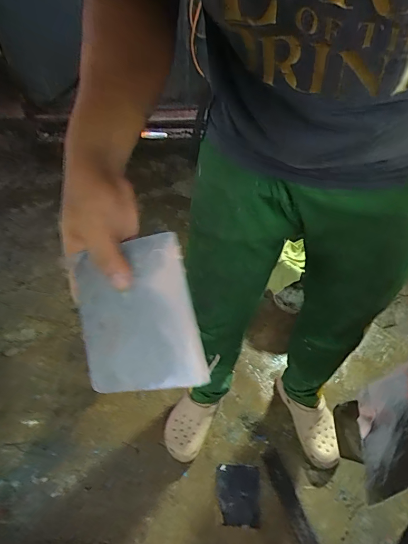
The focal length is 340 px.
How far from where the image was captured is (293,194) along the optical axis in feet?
1.608

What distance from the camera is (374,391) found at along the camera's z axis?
0.330m

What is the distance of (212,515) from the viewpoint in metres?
0.895

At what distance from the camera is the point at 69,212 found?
0.281 metres

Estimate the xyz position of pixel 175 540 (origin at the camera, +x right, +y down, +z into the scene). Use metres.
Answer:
(-0.071, 0.673, 0.862)

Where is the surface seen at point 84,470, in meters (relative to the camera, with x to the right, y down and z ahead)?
(-0.338, 0.561, 0.973)

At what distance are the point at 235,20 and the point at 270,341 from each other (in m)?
1.111

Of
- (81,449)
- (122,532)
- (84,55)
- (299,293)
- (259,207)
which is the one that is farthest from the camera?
(299,293)

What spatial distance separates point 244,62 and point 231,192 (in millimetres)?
214

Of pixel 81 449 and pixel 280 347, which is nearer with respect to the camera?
pixel 81 449

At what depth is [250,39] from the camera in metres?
0.283

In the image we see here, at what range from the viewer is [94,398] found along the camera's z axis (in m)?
1.059

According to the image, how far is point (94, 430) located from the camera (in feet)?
3.371

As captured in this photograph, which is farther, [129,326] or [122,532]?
[122,532]

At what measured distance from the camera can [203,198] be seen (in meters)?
0.558

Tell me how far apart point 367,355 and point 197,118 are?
40.37 inches

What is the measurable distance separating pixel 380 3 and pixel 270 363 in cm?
107.8

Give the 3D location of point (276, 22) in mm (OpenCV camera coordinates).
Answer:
(55, -190, 261)

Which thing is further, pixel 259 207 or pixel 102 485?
pixel 102 485

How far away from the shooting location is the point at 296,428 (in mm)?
1002

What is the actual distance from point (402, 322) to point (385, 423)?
3.749ft

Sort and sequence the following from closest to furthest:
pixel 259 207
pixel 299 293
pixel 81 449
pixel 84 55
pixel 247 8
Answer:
pixel 247 8 < pixel 84 55 < pixel 259 207 < pixel 81 449 < pixel 299 293

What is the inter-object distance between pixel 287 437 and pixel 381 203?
791mm
